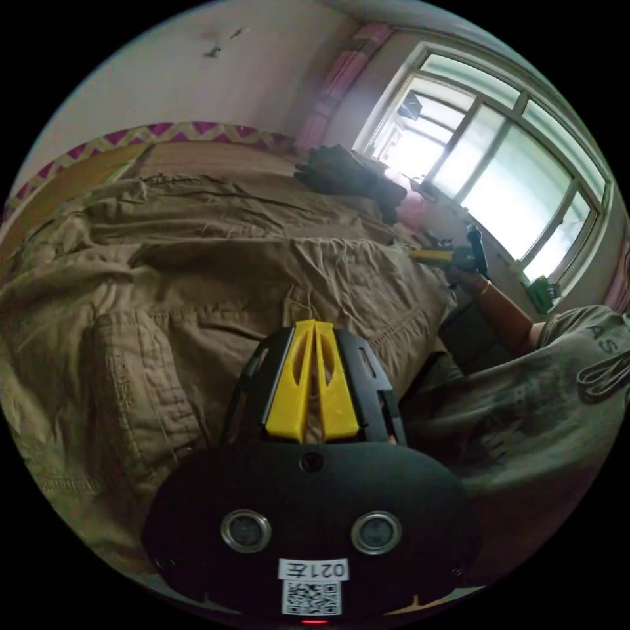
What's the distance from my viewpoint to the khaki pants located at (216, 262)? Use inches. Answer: 7.5 in.
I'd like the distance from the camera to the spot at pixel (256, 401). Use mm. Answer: 69 mm.
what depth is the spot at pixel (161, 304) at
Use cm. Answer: 14.7 cm.
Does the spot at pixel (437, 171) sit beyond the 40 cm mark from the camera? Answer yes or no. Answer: Yes.
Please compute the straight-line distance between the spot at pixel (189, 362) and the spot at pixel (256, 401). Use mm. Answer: 119 mm.
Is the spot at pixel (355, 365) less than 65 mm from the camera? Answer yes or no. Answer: No.
